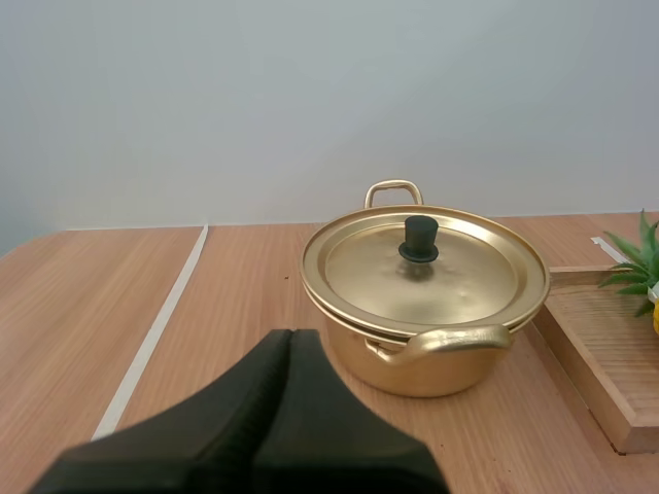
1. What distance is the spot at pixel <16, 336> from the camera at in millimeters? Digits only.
336
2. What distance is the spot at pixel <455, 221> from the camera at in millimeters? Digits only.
338
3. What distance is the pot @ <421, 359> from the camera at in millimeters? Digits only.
208
